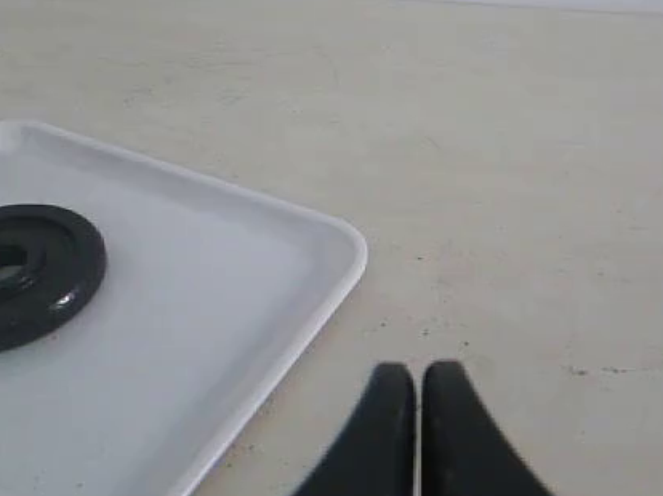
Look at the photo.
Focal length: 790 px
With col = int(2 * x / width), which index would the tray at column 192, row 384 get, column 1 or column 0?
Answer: Column 0
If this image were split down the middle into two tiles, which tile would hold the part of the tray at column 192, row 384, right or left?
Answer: Left
